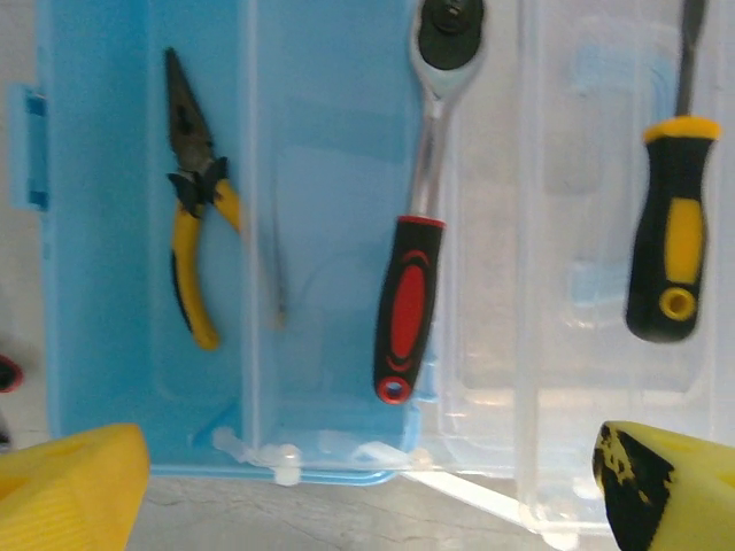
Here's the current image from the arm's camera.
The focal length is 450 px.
Turning the photo 90 degrees so its left edge becomes the bottom, would the yellow-and-black screwdriver at (666, 247) be above or below the gripper?

above

Suppose a half-photo thumbnail must exclude the yellow-and-black screwdriver at (666, 247). Which half, right or left, should it show?

left

